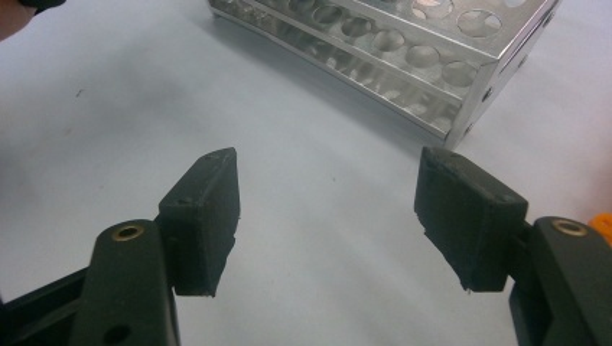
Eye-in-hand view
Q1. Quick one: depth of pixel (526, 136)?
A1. Estimated at 19.2 centimeters.

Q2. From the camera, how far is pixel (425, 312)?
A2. 15.5 centimeters from the camera.

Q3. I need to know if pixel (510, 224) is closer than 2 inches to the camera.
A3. no

